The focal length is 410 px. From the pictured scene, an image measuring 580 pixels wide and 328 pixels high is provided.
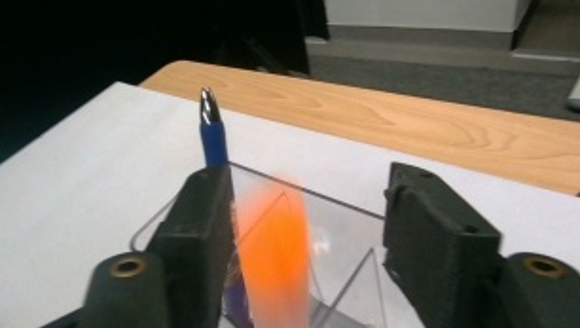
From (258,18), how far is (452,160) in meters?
1.211

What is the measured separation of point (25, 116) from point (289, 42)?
0.827 meters

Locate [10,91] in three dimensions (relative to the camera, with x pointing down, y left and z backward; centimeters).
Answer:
(-17.9, 69.3, -99.0)

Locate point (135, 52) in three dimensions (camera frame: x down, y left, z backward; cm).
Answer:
(-34.6, 47.9, -126.2)

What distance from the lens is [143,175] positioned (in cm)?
38.2

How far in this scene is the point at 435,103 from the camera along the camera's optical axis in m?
0.391

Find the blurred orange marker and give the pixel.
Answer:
(279, 268)

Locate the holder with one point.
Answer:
[362, 325]

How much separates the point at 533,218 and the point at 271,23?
126.2 cm

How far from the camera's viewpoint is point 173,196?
1.147 ft

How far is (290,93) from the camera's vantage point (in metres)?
0.466

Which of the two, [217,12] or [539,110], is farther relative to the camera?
[217,12]

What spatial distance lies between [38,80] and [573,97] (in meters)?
1.481

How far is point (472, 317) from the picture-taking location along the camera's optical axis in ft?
0.248

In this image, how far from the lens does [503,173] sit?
31.1cm

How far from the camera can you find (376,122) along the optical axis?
0.391m

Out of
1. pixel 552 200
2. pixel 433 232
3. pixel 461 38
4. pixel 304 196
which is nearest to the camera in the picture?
pixel 433 232

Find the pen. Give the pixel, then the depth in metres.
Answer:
(213, 141), 0.187 metres

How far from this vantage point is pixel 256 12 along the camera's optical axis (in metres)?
1.400

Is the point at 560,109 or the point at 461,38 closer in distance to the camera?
the point at 560,109
